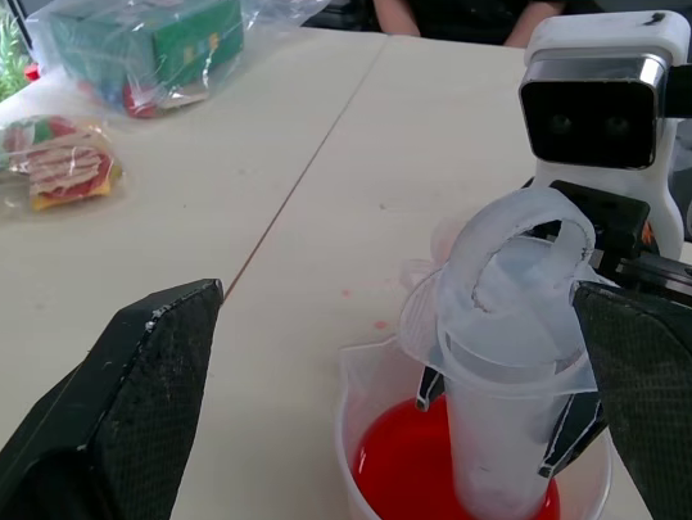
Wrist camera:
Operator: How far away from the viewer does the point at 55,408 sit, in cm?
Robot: 6.0 centimeters
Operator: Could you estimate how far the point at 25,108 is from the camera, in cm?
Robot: 54.9 centimeters
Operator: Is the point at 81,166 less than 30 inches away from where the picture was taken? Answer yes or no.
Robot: Yes
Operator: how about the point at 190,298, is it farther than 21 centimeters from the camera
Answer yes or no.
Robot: No
